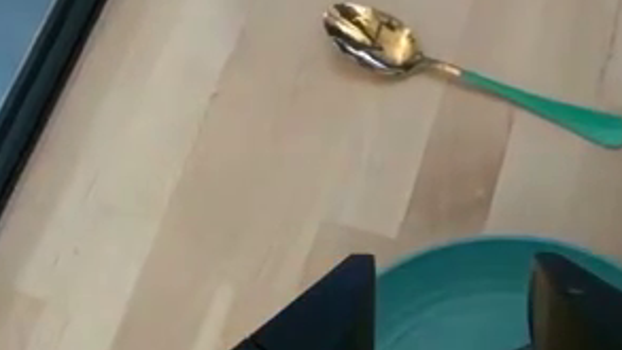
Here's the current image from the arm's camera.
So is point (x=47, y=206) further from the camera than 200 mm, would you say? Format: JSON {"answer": true}
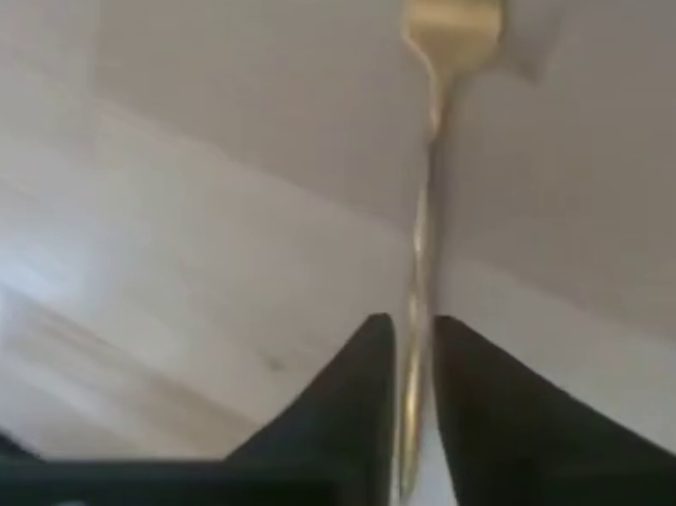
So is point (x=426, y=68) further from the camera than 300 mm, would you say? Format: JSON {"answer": false}
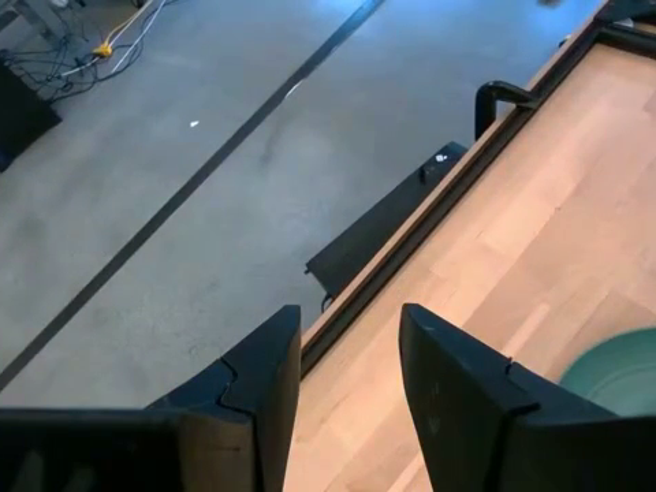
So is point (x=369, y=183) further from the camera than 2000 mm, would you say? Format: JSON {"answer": false}
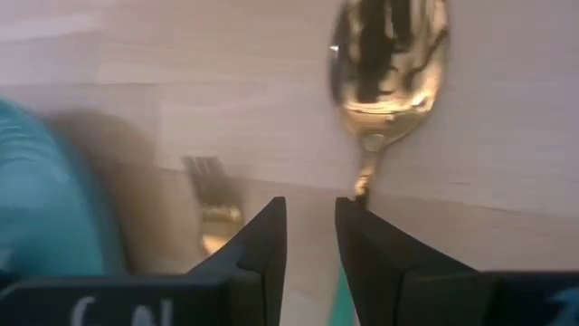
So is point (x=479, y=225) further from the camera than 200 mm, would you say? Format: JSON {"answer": false}
